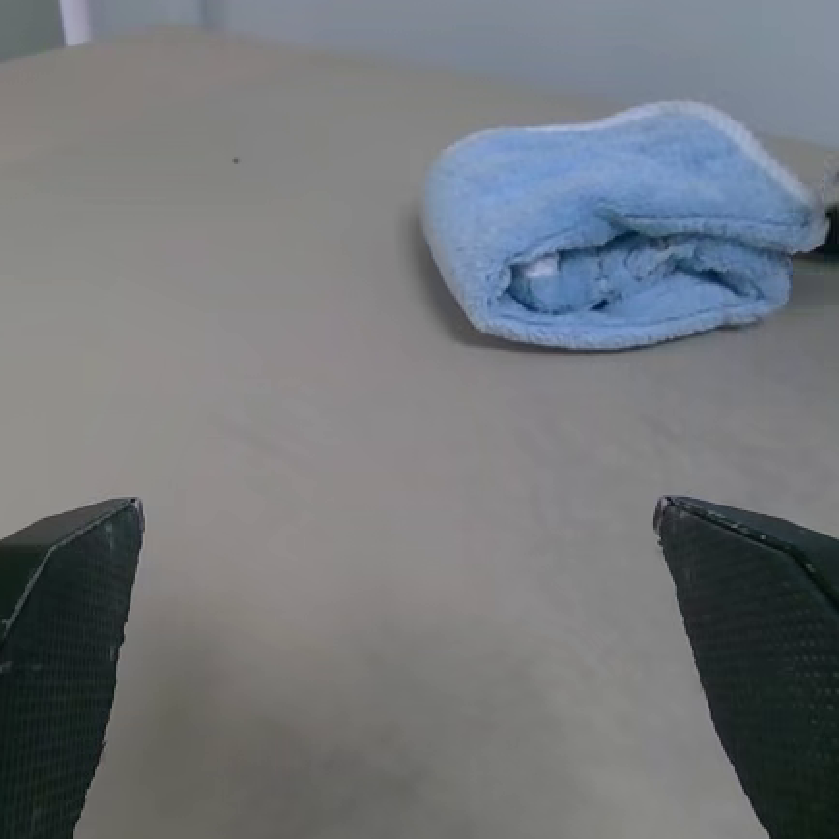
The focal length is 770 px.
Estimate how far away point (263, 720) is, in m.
0.17
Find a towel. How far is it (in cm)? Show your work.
Location: (617, 227)
Endpoints: (433, 257), (815, 199)
Apparent span = sqrt((815 - 433)**2 + (257 - 199)**2) = 386 px
True span ~ 14.9 cm
Distance from the camera = focal length * true span / apparent span = 770 * 14.9 / 386 = 29.7 cm
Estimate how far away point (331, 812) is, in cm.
15.5
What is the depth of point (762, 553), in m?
0.08
